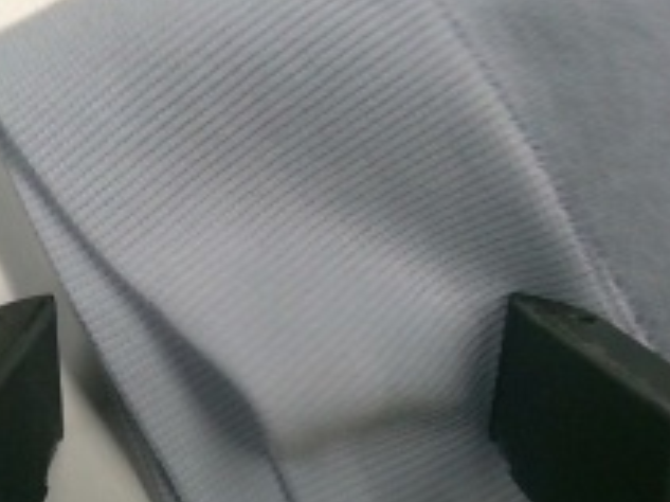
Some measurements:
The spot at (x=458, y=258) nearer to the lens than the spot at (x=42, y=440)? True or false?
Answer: false
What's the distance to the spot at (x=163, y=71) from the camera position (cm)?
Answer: 11.2 cm
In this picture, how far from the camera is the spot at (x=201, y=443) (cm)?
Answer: 11.4 cm
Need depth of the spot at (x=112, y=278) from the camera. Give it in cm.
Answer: 11.2 cm
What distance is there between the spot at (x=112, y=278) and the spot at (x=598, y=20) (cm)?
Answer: 9.6 cm
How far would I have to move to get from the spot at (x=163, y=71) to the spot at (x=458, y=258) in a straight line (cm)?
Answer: 5.7 cm
